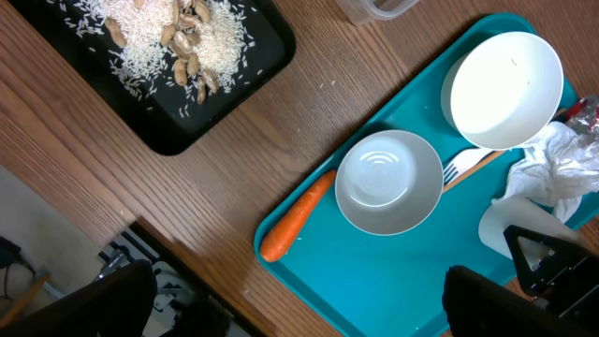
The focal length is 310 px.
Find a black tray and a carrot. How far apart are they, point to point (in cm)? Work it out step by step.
Black tray: at (169, 131), depth: about 34.4 cm
Carrot: at (277, 242), depth: about 36.0 cm
Gap in the image plane: about 17.8 cm
Depth gap = 36.0 - 34.4 = 1.6 cm
Total distance = sqrt(gap in the image plane^2 + depth gap^2) = sqrt(17.8^2 + 1.6^2) = 17.9 cm
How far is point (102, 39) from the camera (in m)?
0.314
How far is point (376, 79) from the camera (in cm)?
34.7
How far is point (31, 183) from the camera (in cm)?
35.1
